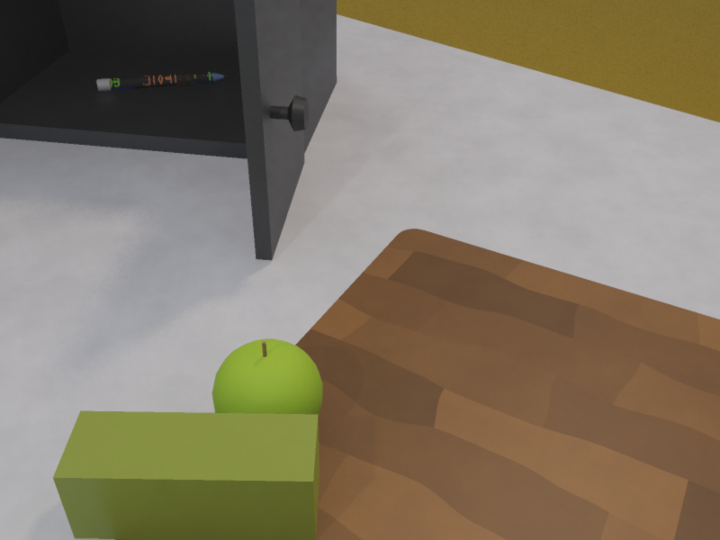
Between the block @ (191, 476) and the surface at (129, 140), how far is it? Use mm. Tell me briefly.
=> Around 493 millimetres, point to point.
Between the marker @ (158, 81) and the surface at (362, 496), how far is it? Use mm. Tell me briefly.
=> Around 605 millimetres, point to point.
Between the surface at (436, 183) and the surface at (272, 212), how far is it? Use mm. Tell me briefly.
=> Around 200 millimetres, point to point.
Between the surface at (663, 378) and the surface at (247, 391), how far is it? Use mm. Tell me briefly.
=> Around 293 millimetres, point to point.
